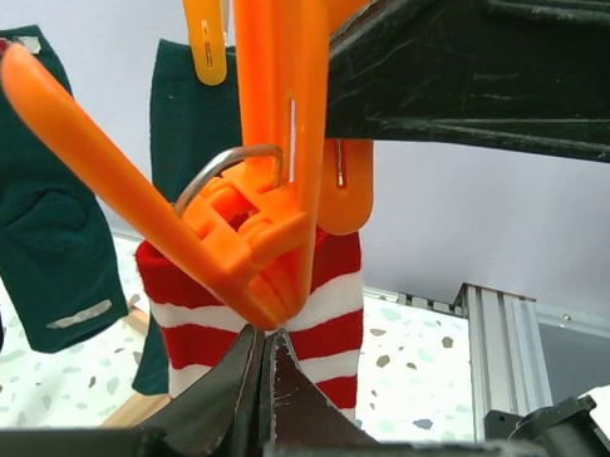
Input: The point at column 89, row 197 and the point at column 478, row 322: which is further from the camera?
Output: point at column 478, row 322
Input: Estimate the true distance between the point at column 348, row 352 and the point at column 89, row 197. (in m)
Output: 0.253
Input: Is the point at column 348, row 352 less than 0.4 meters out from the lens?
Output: Yes
